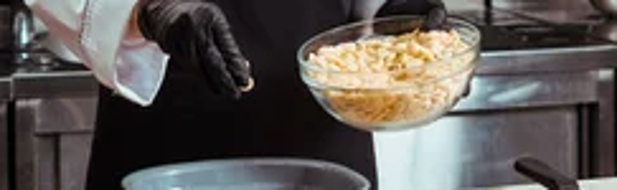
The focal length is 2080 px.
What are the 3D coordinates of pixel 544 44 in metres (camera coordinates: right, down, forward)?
(0.47, -0.10, 4.17)

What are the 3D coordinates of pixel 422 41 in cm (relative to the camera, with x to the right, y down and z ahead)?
(13, -6, 241)

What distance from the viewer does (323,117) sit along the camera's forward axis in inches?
114

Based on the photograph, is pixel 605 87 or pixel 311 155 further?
pixel 605 87

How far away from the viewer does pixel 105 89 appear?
2844mm

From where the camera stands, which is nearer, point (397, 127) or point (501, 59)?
point (397, 127)

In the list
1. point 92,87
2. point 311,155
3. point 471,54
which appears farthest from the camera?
point 92,87

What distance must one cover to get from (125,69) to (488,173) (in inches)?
66.9

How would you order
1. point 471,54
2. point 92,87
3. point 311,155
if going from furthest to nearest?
point 92,87 > point 311,155 > point 471,54

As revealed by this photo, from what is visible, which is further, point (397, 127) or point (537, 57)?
point (537, 57)

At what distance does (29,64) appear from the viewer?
13.0ft

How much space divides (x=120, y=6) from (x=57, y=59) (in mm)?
1568

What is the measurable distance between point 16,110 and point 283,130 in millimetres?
1079

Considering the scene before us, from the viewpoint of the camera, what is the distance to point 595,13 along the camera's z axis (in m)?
4.72

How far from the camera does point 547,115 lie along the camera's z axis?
4.16 metres

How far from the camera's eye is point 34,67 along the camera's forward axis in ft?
12.9

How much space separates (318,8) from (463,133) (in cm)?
128

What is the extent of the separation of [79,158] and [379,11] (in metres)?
1.14

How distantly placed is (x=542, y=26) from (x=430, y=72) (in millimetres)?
2164

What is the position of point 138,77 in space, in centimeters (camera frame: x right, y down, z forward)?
(-21, -2, 261)

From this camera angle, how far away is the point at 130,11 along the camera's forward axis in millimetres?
2451

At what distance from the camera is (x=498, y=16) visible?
4672mm

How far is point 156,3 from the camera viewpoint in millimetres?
2372
